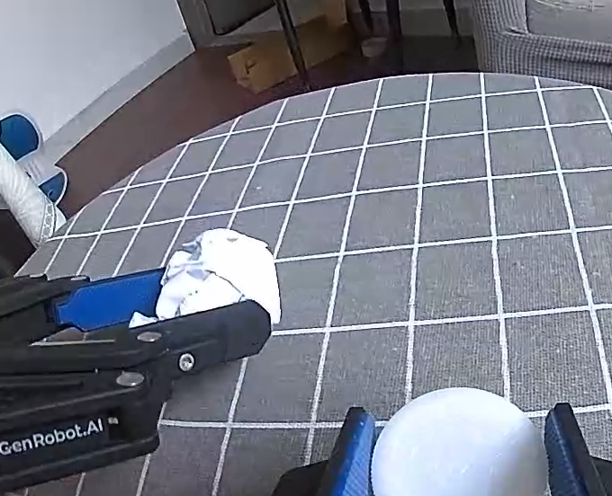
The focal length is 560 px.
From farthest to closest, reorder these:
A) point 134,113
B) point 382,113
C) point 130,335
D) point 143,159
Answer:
point 134,113 > point 143,159 > point 382,113 > point 130,335

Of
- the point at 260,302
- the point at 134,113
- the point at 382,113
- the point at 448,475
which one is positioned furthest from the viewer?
the point at 134,113

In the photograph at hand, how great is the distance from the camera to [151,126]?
187.8cm

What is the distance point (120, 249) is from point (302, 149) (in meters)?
0.117

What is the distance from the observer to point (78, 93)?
2.042 meters

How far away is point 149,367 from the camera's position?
141 mm

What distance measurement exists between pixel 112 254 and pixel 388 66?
143.9cm

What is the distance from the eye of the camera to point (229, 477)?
6.85 inches

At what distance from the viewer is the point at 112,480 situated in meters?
0.189

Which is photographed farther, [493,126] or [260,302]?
[493,126]

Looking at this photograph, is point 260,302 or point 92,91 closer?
point 260,302

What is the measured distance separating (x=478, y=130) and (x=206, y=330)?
18.1 cm

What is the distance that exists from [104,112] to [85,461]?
2255mm

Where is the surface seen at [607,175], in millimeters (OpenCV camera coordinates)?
(131, -34, 217)

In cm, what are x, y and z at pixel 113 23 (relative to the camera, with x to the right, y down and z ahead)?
(-84.4, -90.7, 207.1)

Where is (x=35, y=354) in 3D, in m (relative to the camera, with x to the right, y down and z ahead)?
(-0.071, 0.025, 0.128)

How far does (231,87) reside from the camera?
6.154 ft

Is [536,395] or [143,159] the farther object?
[143,159]

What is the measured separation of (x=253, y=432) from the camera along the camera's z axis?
0.604 ft

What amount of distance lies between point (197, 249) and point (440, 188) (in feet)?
0.374

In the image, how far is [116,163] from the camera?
174.1 cm

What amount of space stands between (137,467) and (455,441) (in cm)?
13.3

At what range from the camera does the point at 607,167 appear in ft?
0.725
